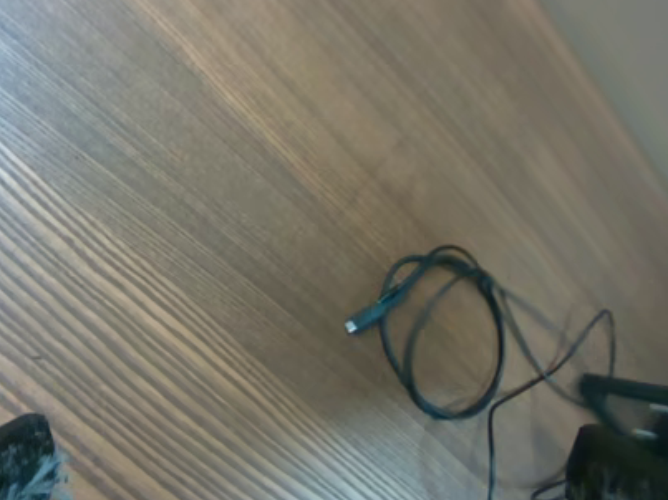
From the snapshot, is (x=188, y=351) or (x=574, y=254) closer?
(x=188, y=351)

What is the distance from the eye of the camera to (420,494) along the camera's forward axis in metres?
0.410

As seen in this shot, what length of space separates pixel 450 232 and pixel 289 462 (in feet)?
0.767

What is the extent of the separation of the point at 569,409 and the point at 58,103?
50.5 centimetres

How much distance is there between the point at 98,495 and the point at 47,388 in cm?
6.6

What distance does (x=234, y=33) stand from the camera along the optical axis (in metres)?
0.379

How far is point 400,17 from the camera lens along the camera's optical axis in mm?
474

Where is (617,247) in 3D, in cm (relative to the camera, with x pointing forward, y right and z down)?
(61.2, 31.9, -0.3)

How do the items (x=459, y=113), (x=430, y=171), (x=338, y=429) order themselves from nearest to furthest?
(x=338, y=429), (x=430, y=171), (x=459, y=113)

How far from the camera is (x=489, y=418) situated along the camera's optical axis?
1.519 feet

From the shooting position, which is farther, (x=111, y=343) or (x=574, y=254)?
(x=574, y=254)

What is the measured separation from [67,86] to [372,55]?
0.242 meters

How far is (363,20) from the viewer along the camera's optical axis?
450mm

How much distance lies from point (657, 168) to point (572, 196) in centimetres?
19.4

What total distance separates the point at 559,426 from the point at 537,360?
67 mm

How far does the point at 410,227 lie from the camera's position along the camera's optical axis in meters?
0.444

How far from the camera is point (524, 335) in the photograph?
503mm

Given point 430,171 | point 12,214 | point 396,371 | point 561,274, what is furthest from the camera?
point 561,274

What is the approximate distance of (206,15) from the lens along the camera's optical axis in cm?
37.0

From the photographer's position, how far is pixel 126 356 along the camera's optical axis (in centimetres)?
30.8

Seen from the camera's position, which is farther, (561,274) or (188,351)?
(561,274)

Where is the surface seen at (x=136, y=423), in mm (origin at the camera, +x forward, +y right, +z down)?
(305, -114, 100)

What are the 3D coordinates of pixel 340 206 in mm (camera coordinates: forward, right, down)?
(409, 5, -33)
